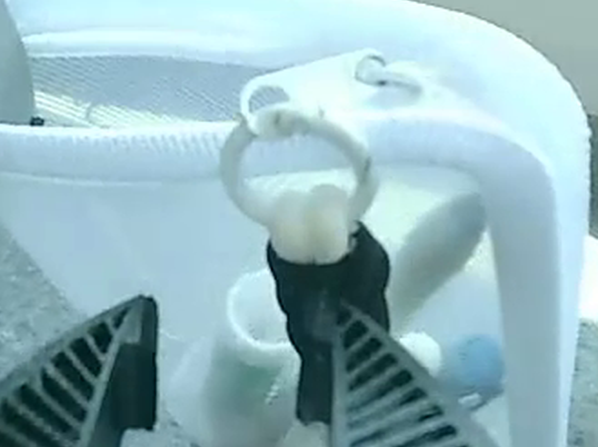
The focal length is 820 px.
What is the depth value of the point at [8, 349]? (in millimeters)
approximately 348 mm

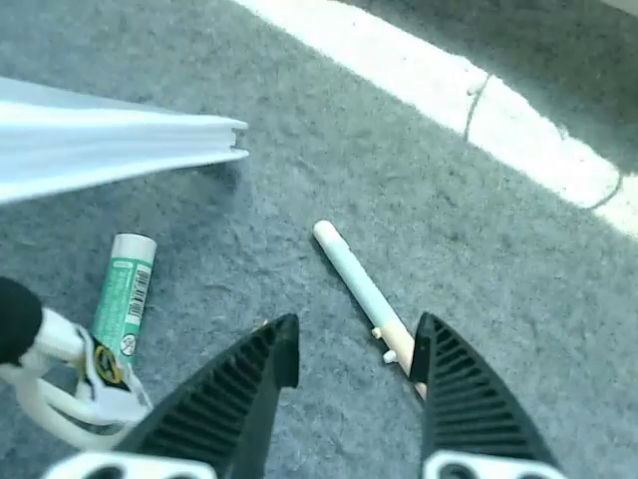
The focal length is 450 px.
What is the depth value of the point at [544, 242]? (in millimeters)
approximately 246 mm

